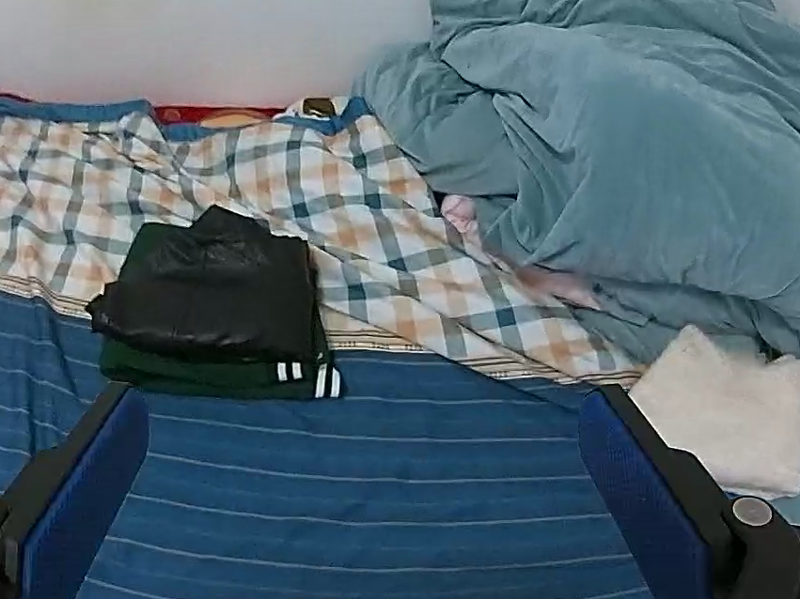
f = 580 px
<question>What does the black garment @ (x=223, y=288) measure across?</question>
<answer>28.2 cm</answer>
